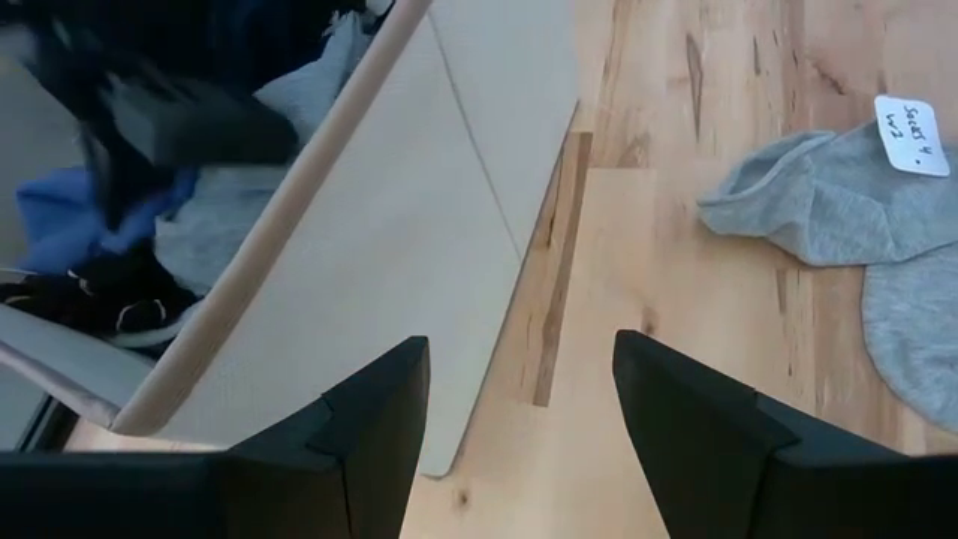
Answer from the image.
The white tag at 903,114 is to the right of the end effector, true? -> yes
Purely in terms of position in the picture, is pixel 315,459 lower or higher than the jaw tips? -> lower
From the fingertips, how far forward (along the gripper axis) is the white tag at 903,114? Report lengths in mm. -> approximately 193 mm
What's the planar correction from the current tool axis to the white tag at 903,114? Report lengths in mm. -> right 229 mm; up 48 mm
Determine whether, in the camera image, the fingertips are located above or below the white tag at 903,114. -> below
